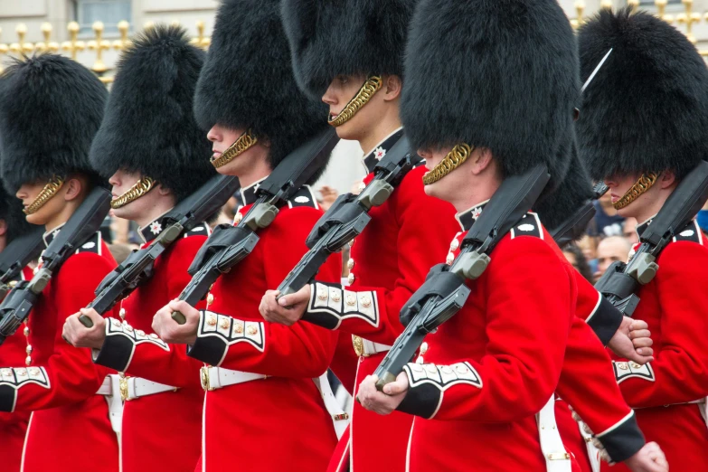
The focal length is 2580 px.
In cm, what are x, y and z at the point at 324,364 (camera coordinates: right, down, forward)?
(-9, 38, 759)

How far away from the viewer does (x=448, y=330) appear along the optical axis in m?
6.13

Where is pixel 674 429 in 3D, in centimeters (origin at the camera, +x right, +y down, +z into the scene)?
(95, 57, 766)

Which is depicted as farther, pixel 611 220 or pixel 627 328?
pixel 611 220

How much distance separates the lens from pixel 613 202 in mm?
8422

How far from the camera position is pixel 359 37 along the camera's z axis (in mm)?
7848

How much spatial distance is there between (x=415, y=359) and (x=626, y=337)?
95 centimetres

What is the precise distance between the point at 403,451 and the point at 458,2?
4.29ft

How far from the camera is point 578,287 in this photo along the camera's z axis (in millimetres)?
6934

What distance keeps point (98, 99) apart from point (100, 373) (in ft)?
7.26

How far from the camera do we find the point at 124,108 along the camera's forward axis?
9883 millimetres

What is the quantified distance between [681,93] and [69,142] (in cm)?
313

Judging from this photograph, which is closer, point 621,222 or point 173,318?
point 173,318

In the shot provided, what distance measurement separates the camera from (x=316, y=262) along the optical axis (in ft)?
22.5

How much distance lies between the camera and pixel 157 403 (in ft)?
28.6

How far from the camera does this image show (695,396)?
7496 mm

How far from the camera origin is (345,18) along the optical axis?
8023 mm

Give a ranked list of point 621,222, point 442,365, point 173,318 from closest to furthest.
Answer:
1. point 442,365
2. point 173,318
3. point 621,222

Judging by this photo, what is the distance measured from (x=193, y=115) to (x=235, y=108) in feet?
3.09

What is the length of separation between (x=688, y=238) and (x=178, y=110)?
2.72 meters

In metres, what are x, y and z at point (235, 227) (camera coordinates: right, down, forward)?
(-0.36, -0.03, 7.78)

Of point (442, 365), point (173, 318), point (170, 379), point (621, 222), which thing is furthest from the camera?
point (621, 222)

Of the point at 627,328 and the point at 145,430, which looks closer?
the point at 627,328
